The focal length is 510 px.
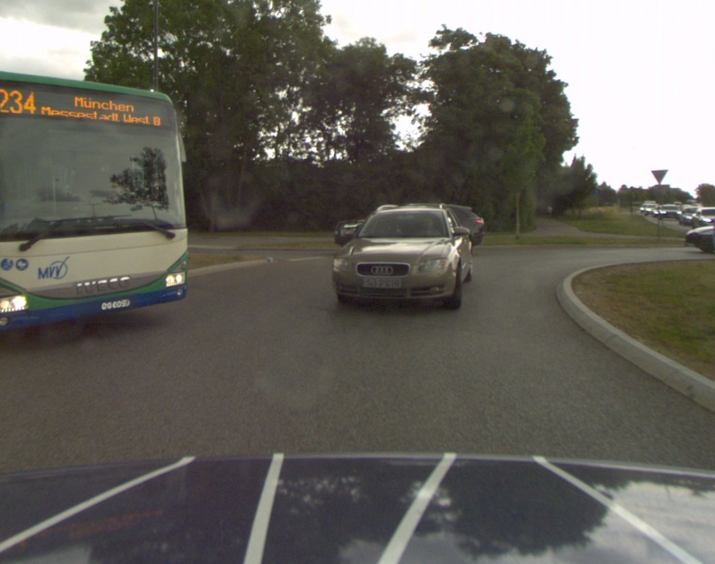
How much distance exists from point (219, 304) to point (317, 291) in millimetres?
1858

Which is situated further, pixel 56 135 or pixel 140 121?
pixel 140 121

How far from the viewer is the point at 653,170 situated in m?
26.6

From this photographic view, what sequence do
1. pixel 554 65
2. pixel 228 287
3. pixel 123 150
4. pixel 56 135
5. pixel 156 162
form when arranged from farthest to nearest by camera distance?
pixel 554 65
pixel 228 287
pixel 156 162
pixel 123 150
pixel 56 135

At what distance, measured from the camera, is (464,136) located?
1245 inches

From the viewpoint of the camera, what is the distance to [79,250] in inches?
196

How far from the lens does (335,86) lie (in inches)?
1247

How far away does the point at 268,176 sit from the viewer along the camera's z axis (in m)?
26.2

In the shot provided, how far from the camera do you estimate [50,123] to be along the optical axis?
489cm

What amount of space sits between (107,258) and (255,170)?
2618 centimetres

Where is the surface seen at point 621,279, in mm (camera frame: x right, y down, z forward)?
(5025, -142, 10913)

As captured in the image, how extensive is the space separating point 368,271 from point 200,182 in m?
22.3

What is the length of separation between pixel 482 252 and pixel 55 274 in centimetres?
1373

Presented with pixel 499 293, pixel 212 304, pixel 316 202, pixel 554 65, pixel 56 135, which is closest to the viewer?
pixel 56 135

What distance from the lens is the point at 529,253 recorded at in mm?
17969

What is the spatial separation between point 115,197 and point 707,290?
8.74m

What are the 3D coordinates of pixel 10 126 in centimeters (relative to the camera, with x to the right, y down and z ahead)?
(-354, -155, 455)

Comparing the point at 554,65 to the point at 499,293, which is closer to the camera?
the point at 499,293

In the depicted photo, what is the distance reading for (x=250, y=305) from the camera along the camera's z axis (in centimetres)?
807

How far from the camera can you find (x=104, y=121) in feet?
17.3

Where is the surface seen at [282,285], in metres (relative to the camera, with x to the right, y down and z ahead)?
(-1.47, 0.07, 9.77)

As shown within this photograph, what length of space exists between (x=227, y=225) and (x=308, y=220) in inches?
199

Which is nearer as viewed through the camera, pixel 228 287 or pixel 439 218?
pixel 439 218
